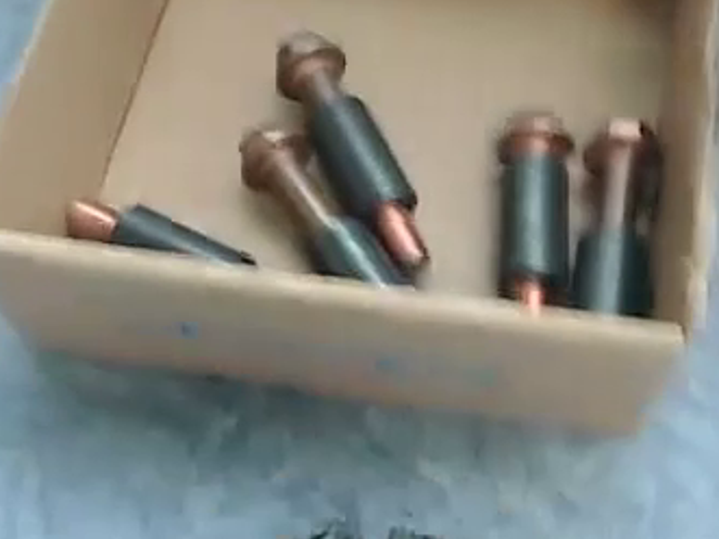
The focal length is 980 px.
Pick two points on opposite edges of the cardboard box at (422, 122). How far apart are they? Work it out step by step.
Real size: about 15.7 cm
Endpoints: (8, 99), (715, 139)
Size in the image = sqrt((715 - 8)^2 + (139 - 99)^2) = 708 px
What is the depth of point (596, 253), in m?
0.24
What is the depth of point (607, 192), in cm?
24.3
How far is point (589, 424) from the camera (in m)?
0.23
